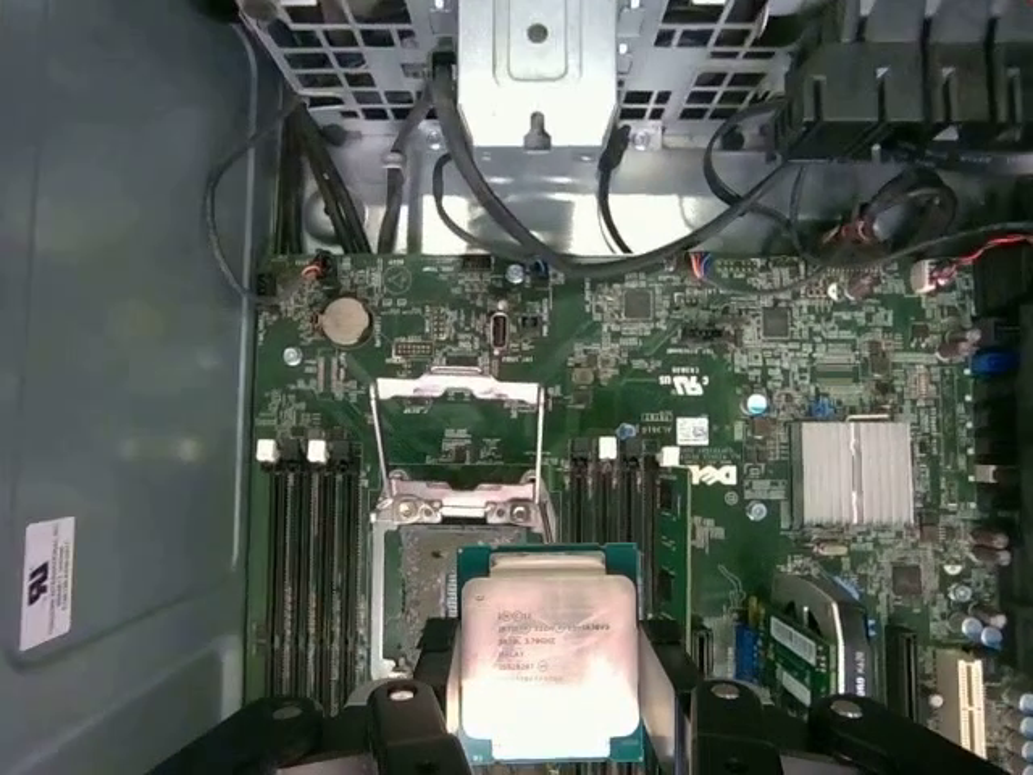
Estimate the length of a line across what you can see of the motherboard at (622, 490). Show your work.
True size ≈ 29.4 cm
Edge pixels: (256, 462), (975, 517)
Apparent size = √((975 - 256)² + (517 - 462)²) = 721 px
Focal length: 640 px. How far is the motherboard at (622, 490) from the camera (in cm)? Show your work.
Depth = focal length × true size / apparent size = 640 × 29.4 / 721 = 26.1 cm
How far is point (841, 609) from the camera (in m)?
0.195
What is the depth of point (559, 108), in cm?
19.3
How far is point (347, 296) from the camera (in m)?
0.272
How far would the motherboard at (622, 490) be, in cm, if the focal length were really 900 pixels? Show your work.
Depth = focal length × true size / apparent size = 900 × 29.4 / 721 = 36.7 cm
